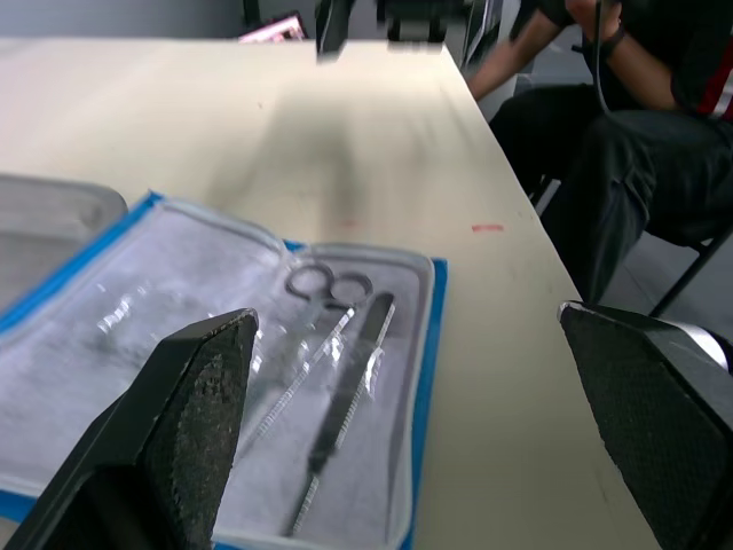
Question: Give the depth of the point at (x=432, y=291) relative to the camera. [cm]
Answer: 22.6

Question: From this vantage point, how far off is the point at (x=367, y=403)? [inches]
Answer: 6.9

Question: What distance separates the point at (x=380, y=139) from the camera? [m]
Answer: 0.387

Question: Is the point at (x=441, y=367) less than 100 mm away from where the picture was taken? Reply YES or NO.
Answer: NO

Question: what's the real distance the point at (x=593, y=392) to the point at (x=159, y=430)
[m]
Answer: 0.076

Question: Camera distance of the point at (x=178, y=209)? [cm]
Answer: 25.4

